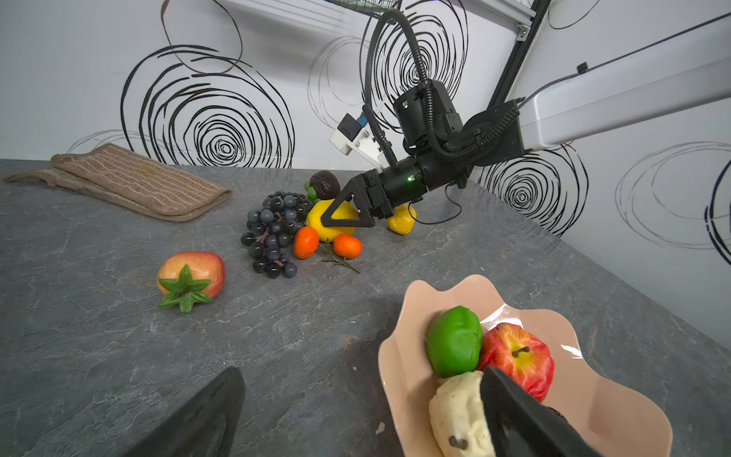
how far to the green lime at (455, 332) from the fingertips
=> 18.0 centimeters
Suppose you drive the end effector forward by 15 centimeters. Would you still come up short of the fruit bowl at (618, 419)? Reply YES or NO.
=> NO
Determine if the lemon at (346, 211) is positioned left of the end effector. Reply YES or NO.
=> YES
Checking: how far is the lemon at (346, 211) from my camera right now?
=> 37.7 centimeters
need the TCP aimed at the fruit bowl at (618, 419), camera frame up or down?
=> down
